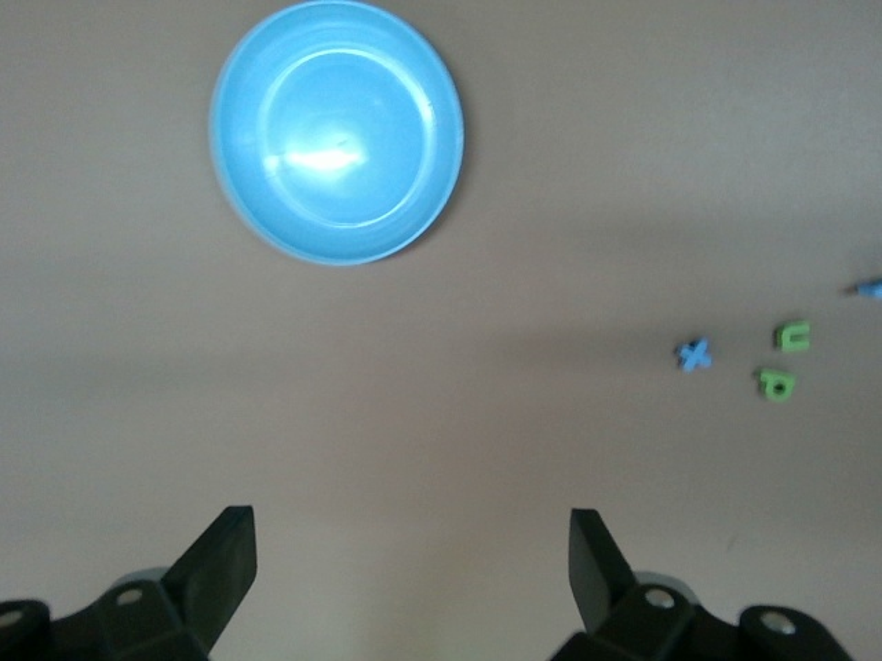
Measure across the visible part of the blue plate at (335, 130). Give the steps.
Real span ≈ 19.9 cm
Opposite edges: (210, 132), (462, 132)
Span in the image = 462 - 210 = 252 px
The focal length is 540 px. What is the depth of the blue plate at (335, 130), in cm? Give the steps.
Depth = focal length · real span / span in the image = 540 · 19.9 / 252 = 42.6 cm
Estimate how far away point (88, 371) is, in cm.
50.2
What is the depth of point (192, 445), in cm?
51.8
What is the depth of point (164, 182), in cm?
45.6
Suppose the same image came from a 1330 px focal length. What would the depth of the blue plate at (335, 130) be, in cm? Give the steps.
Depth = focal length · real span / span in the image = 1330 · 19.9 / 252 = 105.0 cm
